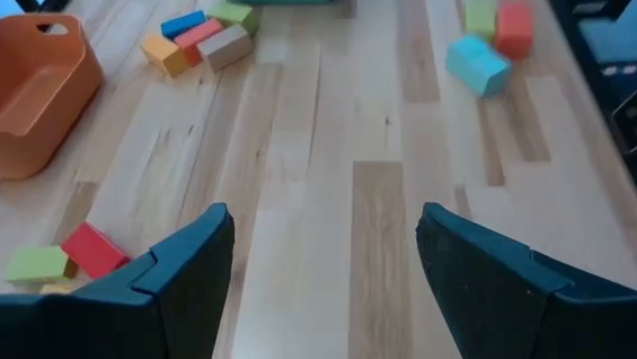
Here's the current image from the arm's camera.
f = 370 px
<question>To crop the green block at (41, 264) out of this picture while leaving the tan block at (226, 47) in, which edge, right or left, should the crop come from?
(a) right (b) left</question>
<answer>b</answer>
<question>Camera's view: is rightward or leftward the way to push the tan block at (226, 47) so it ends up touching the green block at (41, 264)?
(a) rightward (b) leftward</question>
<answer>b</answer>
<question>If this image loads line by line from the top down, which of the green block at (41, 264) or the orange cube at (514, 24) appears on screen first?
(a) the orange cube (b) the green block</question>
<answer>a</answer>
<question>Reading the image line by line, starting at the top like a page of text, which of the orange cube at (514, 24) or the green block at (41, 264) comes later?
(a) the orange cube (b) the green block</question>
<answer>b</answer>
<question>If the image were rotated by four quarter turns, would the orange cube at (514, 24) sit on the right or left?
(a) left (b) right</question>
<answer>b</answer>
